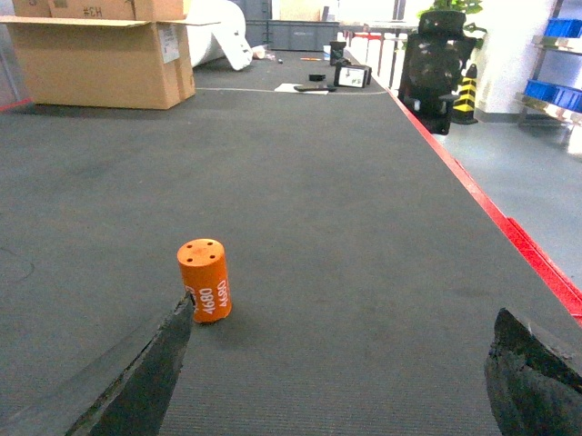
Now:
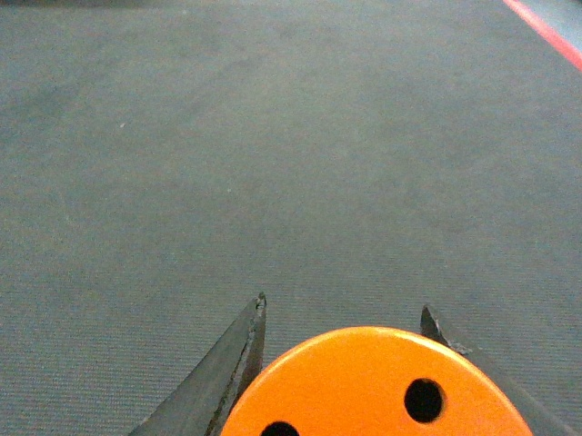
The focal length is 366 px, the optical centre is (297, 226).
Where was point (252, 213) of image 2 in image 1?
[213, 223]
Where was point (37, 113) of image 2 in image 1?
[87, 175]
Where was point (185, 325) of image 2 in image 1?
[167, 266]
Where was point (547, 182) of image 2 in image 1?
[395, 213]
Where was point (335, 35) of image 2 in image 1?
[288, 138]
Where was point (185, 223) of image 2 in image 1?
[173, 227]
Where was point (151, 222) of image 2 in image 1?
[153, 226]
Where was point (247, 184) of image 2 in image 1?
[213, 211]
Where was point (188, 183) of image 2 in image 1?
[178, 209]
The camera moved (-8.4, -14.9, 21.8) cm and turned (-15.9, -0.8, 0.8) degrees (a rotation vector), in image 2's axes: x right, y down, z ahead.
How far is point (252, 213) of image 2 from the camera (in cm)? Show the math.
In image 1: (213, 223)
Lens distortion: small
Corrected for the turn = (213, 223) rotated by (15.9, 0.8, -0.8) degrees = (214, 120)
Shift in y = 120 − 213 = -93 px
Pixels from centre = 120 − 226 = -106 px
Depth = (focal length × move down − pixels from centre × move ahead) ÷ shift = (366 × (-14.9) − (-106) × 21.8) ÷ (-93) = (-5453.4 − (-2310.8)) ÷ (-93) = -3142.6 ÷ (-93) = 33.8 cm
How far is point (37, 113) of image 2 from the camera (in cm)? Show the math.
In image 1: (87, 175)
Lens distortion: small
Corrected for the turn = (87, 175) rotated by (15.9, 0.8, -0.8) degrees = (76, 69)
Shift in y = 69 − 113 = -44 px
Pixels from centre = 69 − 226 = -157 px
Depth = (focal length × move down − pixels from centre × move ahead) ÷ shift = (366 × (-14.9) − (-157) × 21.8) ÷ (-44) = (-5453.4 − (-3422.6)) ÷ (-44) = -2030.8 ÷ (-44) = 46.2 cm
